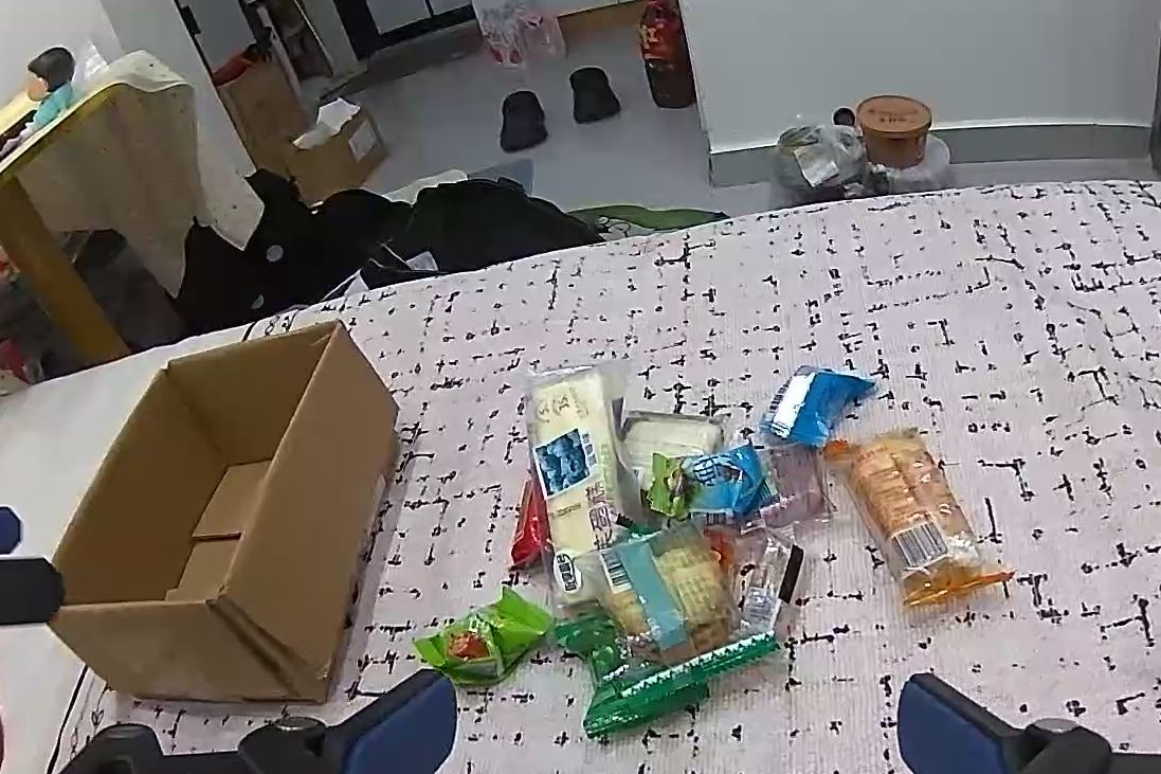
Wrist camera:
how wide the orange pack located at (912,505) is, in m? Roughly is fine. 0.04 m.
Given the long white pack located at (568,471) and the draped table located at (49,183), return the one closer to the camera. The long white pack.
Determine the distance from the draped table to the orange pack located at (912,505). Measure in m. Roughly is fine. 1.48 m.
